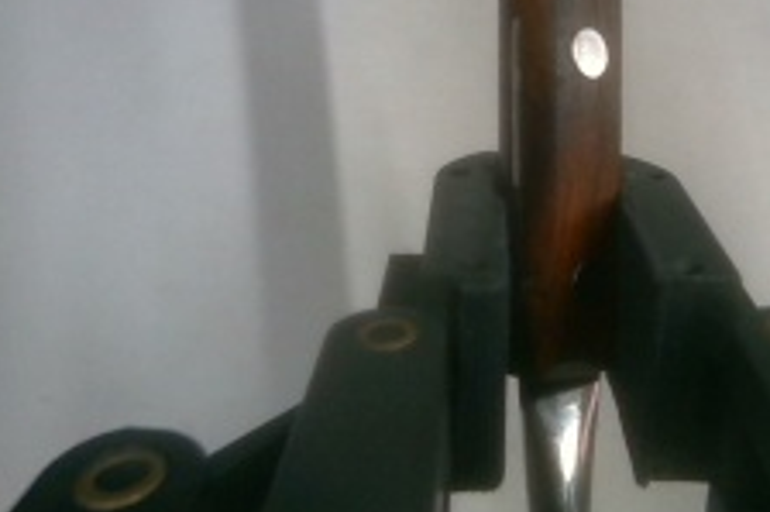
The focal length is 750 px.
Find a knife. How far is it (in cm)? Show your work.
Pixel: (558, 63)
Edge pixels: (503, 165), (620, 164)
Span in the image = √((620 − 503)² + (165 − 164)²) = 117 px
True span ≈ 1.3 cm
Depth = focal length × true span ÷ span in the image = 750 × 1.3 ÷ 117 = 8.3 cm
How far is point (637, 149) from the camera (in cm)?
17.3
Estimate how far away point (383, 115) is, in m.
0.154
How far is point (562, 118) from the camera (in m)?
0.080
